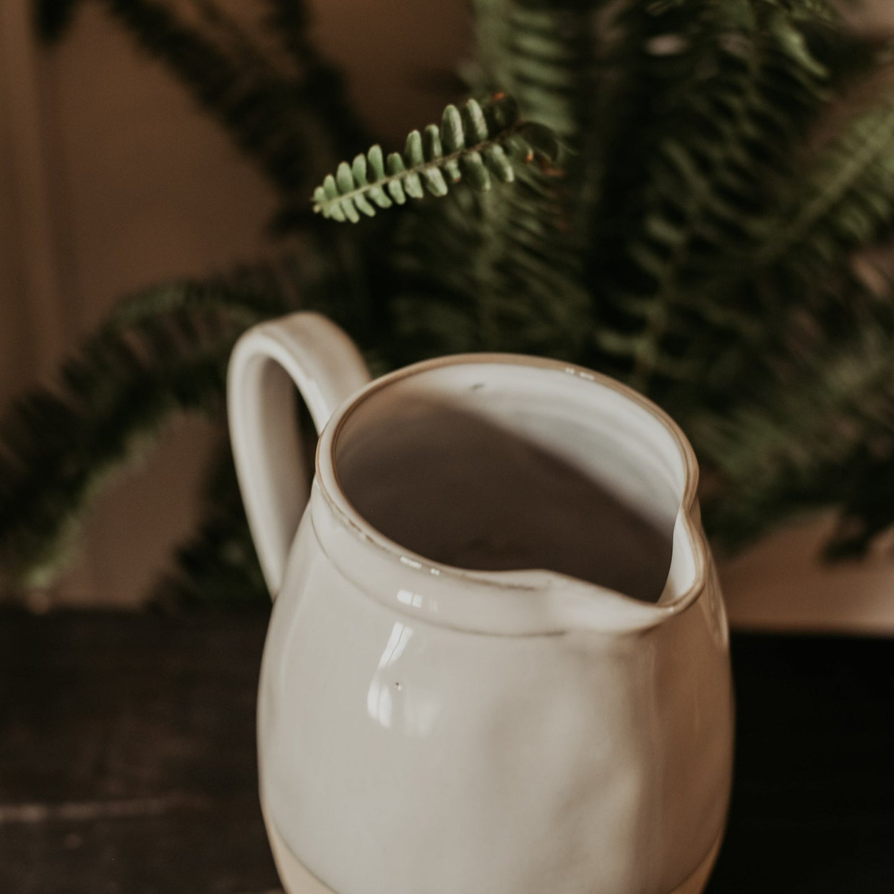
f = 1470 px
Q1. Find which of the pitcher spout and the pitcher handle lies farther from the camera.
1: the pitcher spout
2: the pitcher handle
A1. 2: the pitcher handle

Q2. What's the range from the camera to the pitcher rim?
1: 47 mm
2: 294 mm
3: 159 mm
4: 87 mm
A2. 2: 294 mm

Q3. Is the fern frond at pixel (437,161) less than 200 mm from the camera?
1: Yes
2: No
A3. 2: No

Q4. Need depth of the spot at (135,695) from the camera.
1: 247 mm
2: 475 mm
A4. 2: 475 mm

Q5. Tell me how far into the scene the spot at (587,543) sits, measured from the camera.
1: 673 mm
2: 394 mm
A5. 2: 394 mm

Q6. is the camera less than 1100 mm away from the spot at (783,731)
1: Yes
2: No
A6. 1: Yes

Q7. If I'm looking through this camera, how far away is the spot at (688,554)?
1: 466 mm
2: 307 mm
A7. 2: 307 mm

